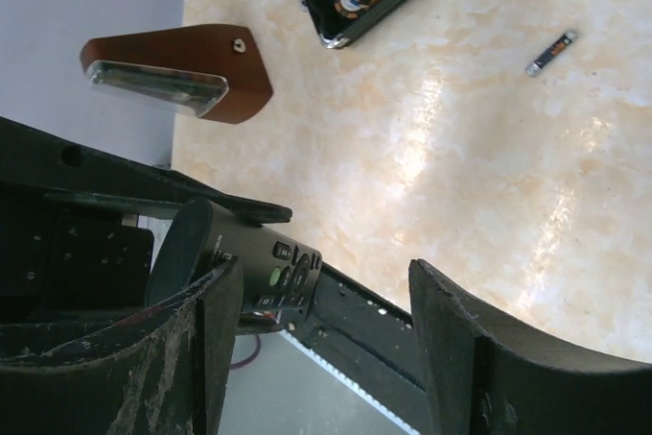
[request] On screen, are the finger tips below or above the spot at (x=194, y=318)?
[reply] Above.
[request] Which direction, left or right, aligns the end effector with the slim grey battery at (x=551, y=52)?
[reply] Right.
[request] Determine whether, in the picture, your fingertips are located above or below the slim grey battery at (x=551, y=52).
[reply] Below.
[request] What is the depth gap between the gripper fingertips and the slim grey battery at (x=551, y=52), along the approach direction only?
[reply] 22.6 cm.
